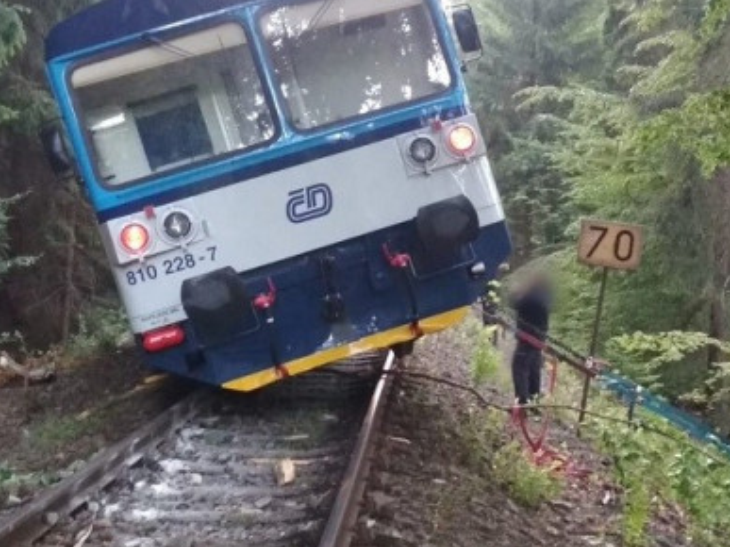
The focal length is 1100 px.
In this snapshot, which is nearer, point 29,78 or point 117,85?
point 117,85

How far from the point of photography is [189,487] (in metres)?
6.37

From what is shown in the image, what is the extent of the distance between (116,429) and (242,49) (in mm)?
2906

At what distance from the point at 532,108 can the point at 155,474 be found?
21625 mm

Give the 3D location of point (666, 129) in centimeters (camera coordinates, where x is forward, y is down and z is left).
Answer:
(565, -74, -155)

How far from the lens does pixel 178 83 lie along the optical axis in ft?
26.3

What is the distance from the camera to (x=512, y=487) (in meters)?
6.56

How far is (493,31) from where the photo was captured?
26.6m

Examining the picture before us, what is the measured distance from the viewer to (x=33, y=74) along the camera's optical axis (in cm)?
1635

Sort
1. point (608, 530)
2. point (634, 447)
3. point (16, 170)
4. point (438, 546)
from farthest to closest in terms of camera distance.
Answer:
1. point (16, 170)
2. point (634, 447)
3. point (608, 530)
4. point (438, 546)

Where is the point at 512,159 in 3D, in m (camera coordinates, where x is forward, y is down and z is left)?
(25.87, -2.68, -3.45)

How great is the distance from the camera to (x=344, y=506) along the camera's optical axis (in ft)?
17.1

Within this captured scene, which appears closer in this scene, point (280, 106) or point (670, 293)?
point (280, 106)

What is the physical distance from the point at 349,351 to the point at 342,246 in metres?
0.77

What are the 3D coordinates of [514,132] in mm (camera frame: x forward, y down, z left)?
(27836, -3548, -3762)

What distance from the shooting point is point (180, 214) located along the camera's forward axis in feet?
25.6

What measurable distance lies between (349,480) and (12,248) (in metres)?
13.0

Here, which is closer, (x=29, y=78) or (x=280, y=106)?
(x=280, y=106)

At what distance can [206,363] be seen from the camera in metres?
7.90

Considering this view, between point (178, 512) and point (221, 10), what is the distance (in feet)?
12.4

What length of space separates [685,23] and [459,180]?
276 inches

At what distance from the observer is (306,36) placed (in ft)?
26.4

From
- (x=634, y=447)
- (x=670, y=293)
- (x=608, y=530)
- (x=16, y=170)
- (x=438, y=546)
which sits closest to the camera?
(x=438, y=546)
